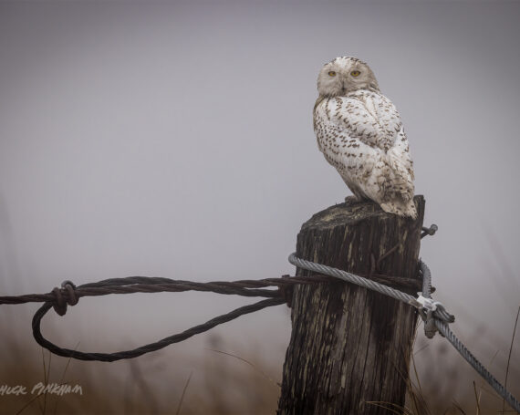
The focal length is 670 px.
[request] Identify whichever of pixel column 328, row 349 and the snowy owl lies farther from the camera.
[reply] snowy owl
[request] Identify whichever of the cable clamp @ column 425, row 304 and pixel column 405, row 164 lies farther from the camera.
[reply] pixel column 405, row 164
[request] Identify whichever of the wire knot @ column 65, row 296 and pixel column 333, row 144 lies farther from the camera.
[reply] pixel column 333, row 144
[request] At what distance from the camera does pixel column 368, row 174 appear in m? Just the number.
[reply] 1.94
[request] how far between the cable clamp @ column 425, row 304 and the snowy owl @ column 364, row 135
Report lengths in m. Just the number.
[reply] 0.59
